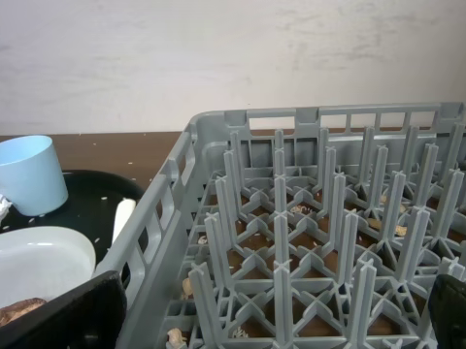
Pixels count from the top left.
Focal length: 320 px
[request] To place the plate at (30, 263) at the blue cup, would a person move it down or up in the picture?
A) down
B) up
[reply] B) up
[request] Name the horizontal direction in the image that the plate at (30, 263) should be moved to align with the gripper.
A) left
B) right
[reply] B) right
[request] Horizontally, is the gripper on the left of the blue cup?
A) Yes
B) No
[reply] B) No
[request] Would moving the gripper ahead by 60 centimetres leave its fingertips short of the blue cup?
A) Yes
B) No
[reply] B) No
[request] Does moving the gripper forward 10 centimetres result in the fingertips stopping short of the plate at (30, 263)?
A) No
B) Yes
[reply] B) Yes
